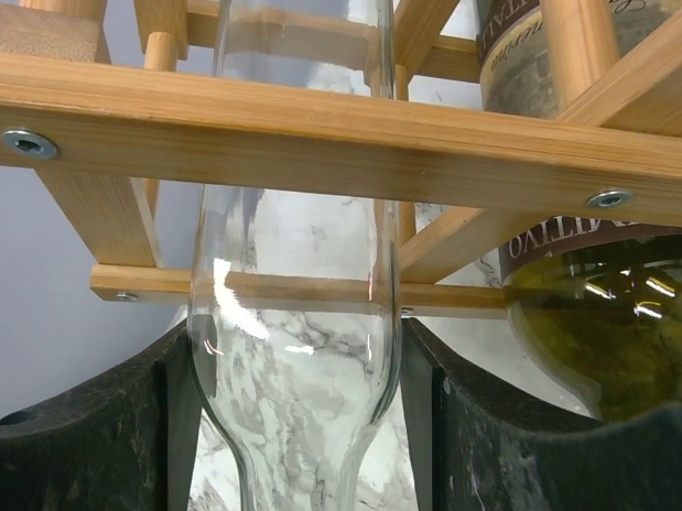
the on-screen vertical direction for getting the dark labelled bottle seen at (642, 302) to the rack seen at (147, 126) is up
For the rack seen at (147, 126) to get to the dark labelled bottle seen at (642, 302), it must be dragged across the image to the right.
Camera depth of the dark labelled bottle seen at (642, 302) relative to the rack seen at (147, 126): farther.
